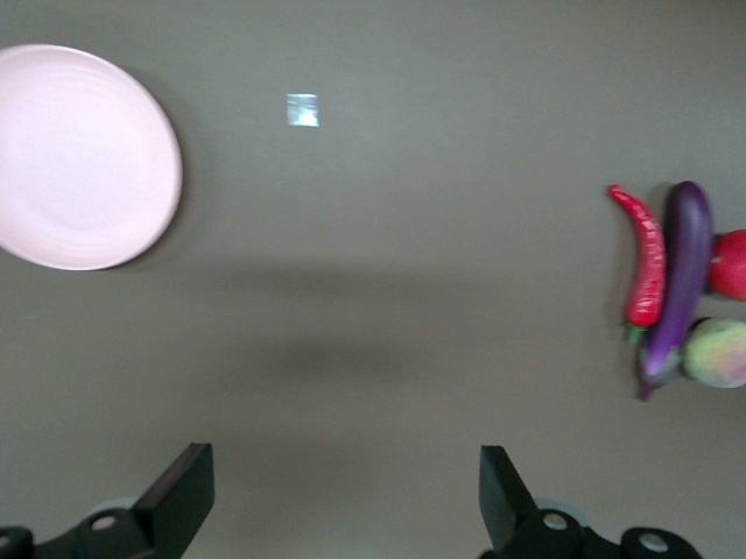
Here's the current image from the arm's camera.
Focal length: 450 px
### Is the plate at (91, 157) located at the right of the gripper, in this picture? Return a boolean.
false

### Point the gripper at the plate at (91, 157): going by the camera picture, up or down?
up

### What's the distance from my viewpoint to the plate at (91, 157)?
43.0 centimeters

